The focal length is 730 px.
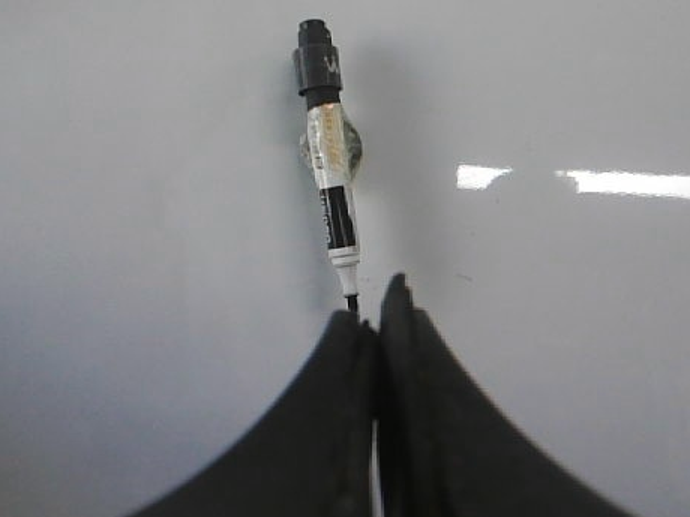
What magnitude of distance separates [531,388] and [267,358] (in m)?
0.128

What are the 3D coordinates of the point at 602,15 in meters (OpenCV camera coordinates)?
(0.127, -0.120, 0.351)

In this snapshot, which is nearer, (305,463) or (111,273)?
(305,463)

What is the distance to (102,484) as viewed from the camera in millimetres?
373

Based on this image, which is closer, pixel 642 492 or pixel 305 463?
pixel 305 463

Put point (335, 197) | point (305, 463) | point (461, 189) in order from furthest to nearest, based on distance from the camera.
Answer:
point (461, 189), point (335, 197), point (305, 463)

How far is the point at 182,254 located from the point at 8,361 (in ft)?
0.323

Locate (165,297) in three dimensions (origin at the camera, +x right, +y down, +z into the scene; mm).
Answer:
(-88, 19, 370)

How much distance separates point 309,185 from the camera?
1.193 ft

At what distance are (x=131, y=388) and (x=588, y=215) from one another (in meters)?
0.238

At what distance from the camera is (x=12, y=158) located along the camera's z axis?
1.230 feet

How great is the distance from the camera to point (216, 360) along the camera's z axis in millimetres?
368

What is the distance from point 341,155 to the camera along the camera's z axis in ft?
1.108

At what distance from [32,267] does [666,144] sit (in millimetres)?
316

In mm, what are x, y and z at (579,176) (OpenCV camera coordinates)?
(115, -40, 352)

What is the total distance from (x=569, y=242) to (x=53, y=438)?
26.7 cm

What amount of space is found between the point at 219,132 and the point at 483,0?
147mm

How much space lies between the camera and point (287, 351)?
14.38 inches

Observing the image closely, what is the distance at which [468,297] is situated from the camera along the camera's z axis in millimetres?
357

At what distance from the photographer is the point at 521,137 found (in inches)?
13.96

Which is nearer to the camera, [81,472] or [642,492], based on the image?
[642,492]

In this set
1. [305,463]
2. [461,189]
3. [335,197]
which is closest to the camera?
[305,463]

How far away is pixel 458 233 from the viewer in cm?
35.8
